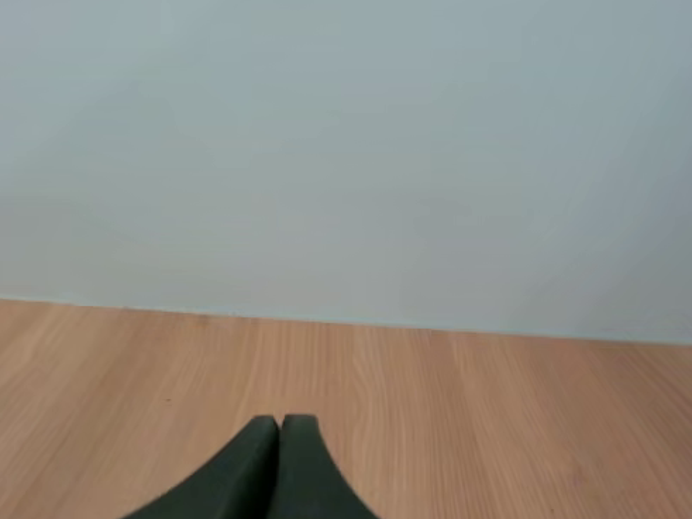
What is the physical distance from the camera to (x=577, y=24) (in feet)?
1.257

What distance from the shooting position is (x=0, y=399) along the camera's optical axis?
35.6 centimetres

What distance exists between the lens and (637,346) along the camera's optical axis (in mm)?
484

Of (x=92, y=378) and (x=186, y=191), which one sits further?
(x=186, y=191)

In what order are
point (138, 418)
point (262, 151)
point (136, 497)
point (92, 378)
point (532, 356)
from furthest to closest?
point (532, 356) → point (262, 151) → point (92, 378) → point (138, 418) → point (136, 497)

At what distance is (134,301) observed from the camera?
478 millimetres

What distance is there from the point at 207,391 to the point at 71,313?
0.165 m

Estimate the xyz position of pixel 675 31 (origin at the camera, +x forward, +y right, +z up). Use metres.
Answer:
(0.384, 0.228, 0.158)

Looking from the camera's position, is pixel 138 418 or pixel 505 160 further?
pixel 505 160

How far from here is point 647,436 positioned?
0.374m

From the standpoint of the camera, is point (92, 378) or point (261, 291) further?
point (261, 291)

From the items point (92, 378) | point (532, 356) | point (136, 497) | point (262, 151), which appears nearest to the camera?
point (136, 497)

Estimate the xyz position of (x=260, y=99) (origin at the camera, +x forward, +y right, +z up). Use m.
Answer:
(0.406, -0.063, 0.117)

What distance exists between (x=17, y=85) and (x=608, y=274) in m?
0.487

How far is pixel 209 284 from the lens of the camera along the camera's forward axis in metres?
0.470

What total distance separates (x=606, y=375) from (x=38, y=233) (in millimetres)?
482

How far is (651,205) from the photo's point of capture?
0.436 meters

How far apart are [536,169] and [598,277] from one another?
114 millimetres

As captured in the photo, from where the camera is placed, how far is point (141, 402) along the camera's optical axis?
14.40 inches

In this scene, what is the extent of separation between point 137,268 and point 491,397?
0.307 m

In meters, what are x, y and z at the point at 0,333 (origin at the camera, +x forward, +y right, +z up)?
(0.427, -0.275, -0.059)

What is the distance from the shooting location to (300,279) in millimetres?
467

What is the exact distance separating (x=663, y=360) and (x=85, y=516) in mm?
457
